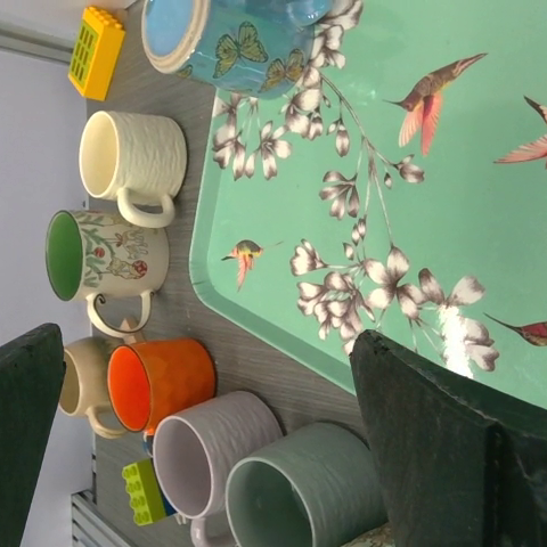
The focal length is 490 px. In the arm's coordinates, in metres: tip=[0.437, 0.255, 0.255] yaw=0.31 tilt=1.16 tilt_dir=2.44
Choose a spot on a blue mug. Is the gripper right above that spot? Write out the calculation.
Blue mug: pixel (234, 45)
Going straight down, the gripper lands at: (505, 312)
Error right in the picture ≈ -0.146 m
Error up in the picture ≈ 0.192 m
Picture right, in the arm's axes = (cos(yaw), sin(yaw)) = (cos(0.31), sin(0.31)) = (0.952, 0.305)
Picture up, in the arm's axes = (-sin(yaw), cos(yaw)) = (-0.305, 0.952)
Move = error right × picture right + error up × picture up = -0.146 × (0.952, 0.305) + 0.192 × (-0.305, 0.952) = (-0.198, 0.138) m
New position = tip + move = (0.437, 0.255) + (-0.198, 0.138) = (0.239, 0.393) m
Distance to move = √((-0.198)² + 0.138²) = 0.241 m
Lined up (within 0.02 m)? 0.241 ≥ 0.02, so no
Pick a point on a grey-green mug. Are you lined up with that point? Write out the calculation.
Grey-green mug: pixel (304, 495)
Going straight down, the gripper lands at: (505, 312)
Error right in the picture ≈ -0.099 m
Error up in the picture ≈ -0.123 m
Picture right, in the arm's axes = (cos(yaw), sin(yaw)) = (cos(0.31), sin(0.31)) = (0.952, 0.305)
Picture up, in the arm's axes = (-sin(yaw), cos(yaw)) = (-0.305, 0.952)
Move = error right × picture right + error up × picture up = -0.099 × (0.952, 0.305) + (-0.123) × (-0.305, 0.952) = (-0.057, -0.147) m
New position = tip + move = (0.437, 0.255) + (-0.057, -0.147) = (0.380, 0.108) m
Distance to move = √((-0.057)² + (-0.147)²) = 0.158 m
Lined up (within 0.02 m)? 0.158 ≥ 0.02, so no
